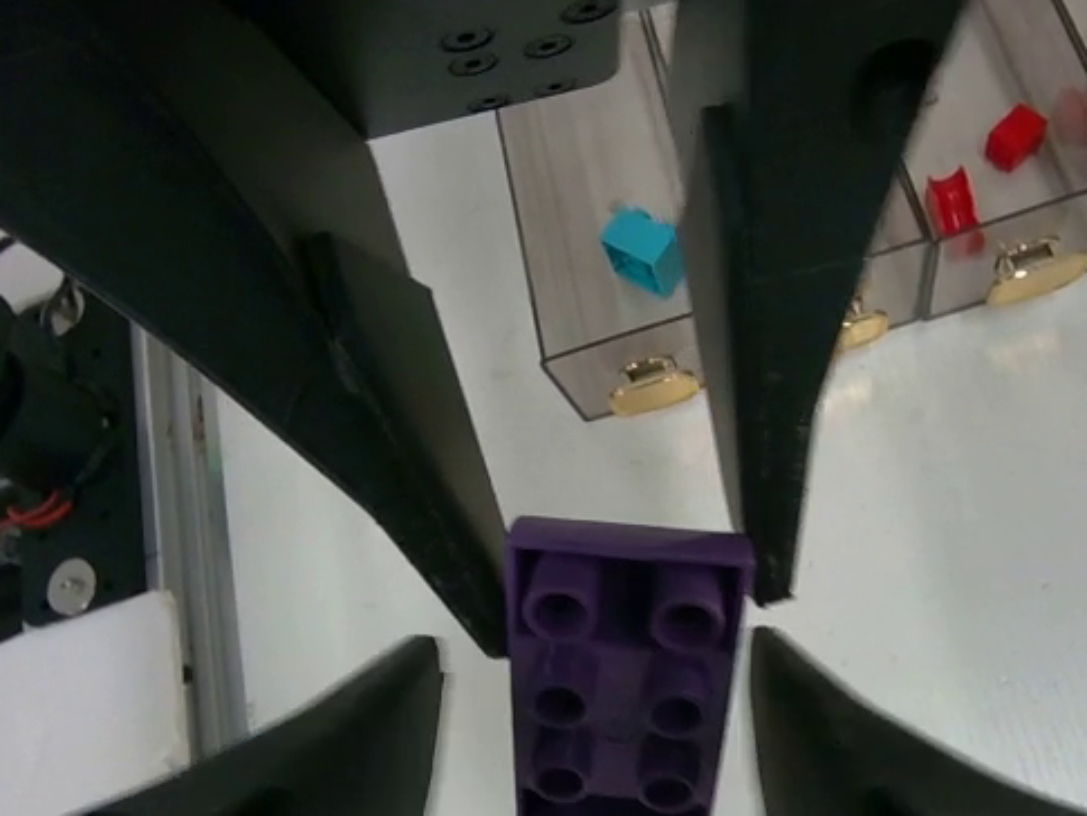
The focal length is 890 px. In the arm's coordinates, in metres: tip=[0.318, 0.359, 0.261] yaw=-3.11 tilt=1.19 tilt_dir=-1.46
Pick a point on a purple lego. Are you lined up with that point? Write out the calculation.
Purple lego: at (624, 613)
Going straight down, the gripper lands at: (594, 650)
Error right in the image ≈ 0.010 m
Error up in the image ≈ 0.000 m
Image right, in the arm's axes = (cos(yaw), sin(yaw)) = (cos(-3.11), sin(-3.11)) = (-1.000, -0.032)
Image up, in the arm's axes = (-sin(yaw), cos(yaw)) = (0.032, -1.000)
Move = error right × image right + error up × image up = 0.010 × (-1.000, -0.032) + 0.000 × (0.032, -1.000) = (-0.010, 0.000) m
Goal = tip + move = (0.318, 0.359) + (-0.010, 0.000) = (0.308, 0.359) m
Distance to move = √((-0.010)² + 0.000²) = 0.010 m
Lined up (within 0.02 m)? 0.010 < 0.02, so yes
